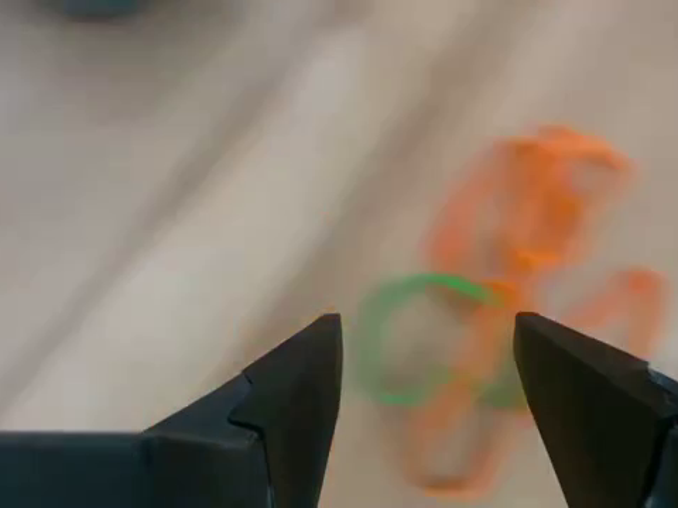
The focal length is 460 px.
<question>For my depth test, please say which of point (569, 59) and point (110, 96) is the farther object.</question>
<answer>point (569, 59)</answer>
<question>For this image, is point (397, 385) less than 40 cm away from the camera? Return a boolean.</question>
<answer>true</answer>
<question>What's the depth of point (254, 113) in this frame in cm? Leave out the unit.</question>
<answer>16.2</answer>
<question>How far apart, point to point, are point (110, 96) and point (569, 59) in cm? Leave out the unit.</question>
<answer>18.2</answer>
<question>i need the depth for point (362, 205)
[cm] Leave out the unit.</question>
<answer>16.3</answer>
<question>In the actual world, point (362, 205) is how far from point (397, 385) in cm? Leave out the unit.</question>
<answer>6.4</answer>
